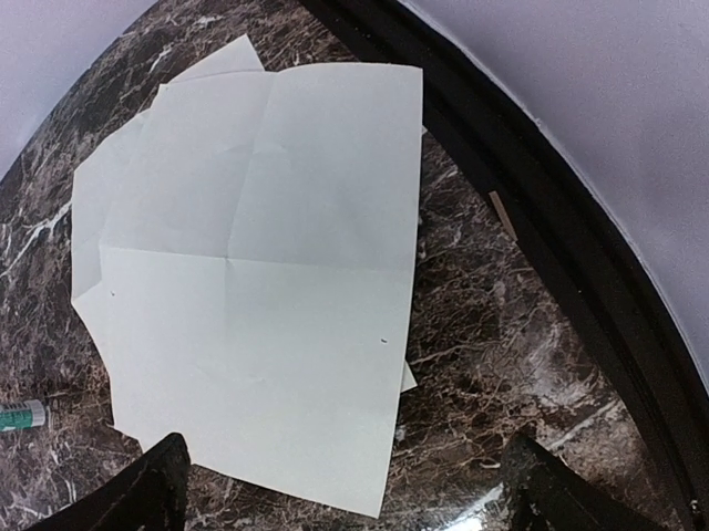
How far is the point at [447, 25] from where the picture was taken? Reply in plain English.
The depth is 218 mm.
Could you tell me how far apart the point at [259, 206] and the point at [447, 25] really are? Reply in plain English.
Approximately 177 mm.
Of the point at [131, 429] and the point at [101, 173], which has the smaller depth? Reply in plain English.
The point at [131, 429] is nearer the lens.
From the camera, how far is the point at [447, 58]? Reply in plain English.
Maybe 206 mm.
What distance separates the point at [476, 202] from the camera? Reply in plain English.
Close to 180 mm.
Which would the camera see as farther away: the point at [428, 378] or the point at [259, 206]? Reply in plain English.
My answer is the point at [259, 206].
